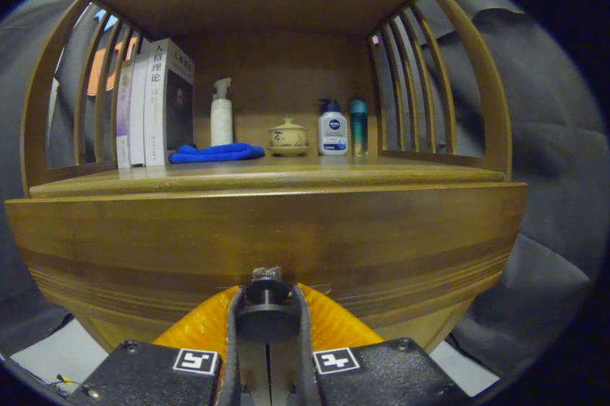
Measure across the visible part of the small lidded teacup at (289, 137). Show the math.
Real size ~ 7.0 cm
Edge pixels: (269, 137), (307, 137)
Size in the image = 307 - 269 = 38 px
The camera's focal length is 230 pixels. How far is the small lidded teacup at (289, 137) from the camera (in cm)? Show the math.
Depth = focal length * real size / size in the image = 230 * 7.0 / 38 = 42.4 cm
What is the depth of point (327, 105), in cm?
44.5
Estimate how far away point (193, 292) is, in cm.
15.4
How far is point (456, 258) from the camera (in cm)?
15.8
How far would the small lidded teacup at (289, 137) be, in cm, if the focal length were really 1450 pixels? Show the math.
Depth = focal length * real size / size in the image = 1450 * 7.0 / 38 = 267.1 cm
